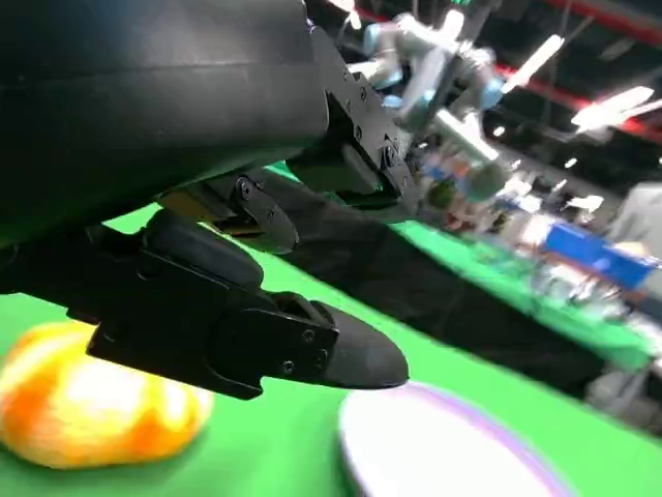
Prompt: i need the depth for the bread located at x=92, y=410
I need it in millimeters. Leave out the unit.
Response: 189

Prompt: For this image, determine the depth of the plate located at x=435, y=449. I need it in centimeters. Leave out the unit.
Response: 33.1

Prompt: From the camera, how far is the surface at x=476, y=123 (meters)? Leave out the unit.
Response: 1.645

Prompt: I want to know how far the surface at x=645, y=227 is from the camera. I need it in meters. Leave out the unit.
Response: 1.337

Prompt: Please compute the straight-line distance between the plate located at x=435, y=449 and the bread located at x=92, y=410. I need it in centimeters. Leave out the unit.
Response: 25.7

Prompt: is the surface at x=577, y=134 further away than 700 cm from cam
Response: no

